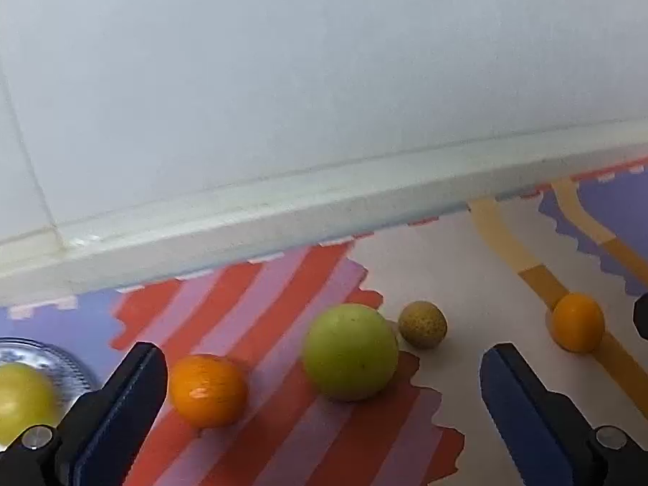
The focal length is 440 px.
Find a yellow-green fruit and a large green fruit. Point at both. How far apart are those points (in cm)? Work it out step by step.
Yellow-green fruit: at (421, 322), depth ≈ 23.4 cm
Large green fruit: at (350, 344), depth ≈ 20.5 cm
Difference across the image ≈ 4.1 cm
Depth difference = 23.4 - 20.5 = 2.9 cm
Straight-line distance = sqrt(difference across the image^2 + depth difference^2) = sqrt(4.1^2 + 2.9^2) = 5.0 cm
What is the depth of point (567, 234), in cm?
31.7
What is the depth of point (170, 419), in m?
0.21
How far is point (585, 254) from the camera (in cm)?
29.5
